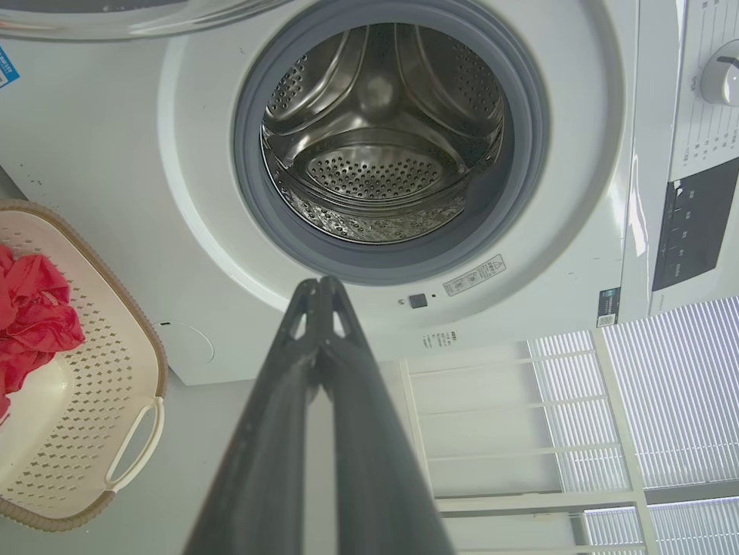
Q1. Taking pixel (214,79) as the closer one, how much farther is pixel (177,458)?
1. 288 millimetres
2. 746 millimetres
3. 464 millimetres
A1. 1. 288 millimetres

Q2. quick check: pixel (65,179) or pixel (674,94) closer to cam?
1. pixel (674,94)
2. pixel (65,179)
A2. 1. pixel (674,94)

Q3. Can you tell how far pixel (192,408) is from the camera?
1. 344 millimetres
2. 732 millimetres
A3. 2. 732 millimetres

Q4. How distant is pixel (342,219) from pixel (674,94)?
1. 375 millimetres
2. 776 millimetres
A4. 1. 375 millimetres

Q5. How distant is pixel (192,408) from pixel (612,298)?
1. 462 millimetres
2. 739 millimetres
3. 1181 millimetres
A5. 2. 739 millimetres

Q6. Estimate depth: pixel (612,298).
1. 514 millimetres
2. 312 millimetres
3. 845 millimetres
A6. 1. 514 millimetres

Q7. Work out how far pixel (342,219) is from the camera's viewpoint.
1. 267 millimetres
2. 135 millimetres
3. 529 millimetres
A7. 3. 529 millimetres

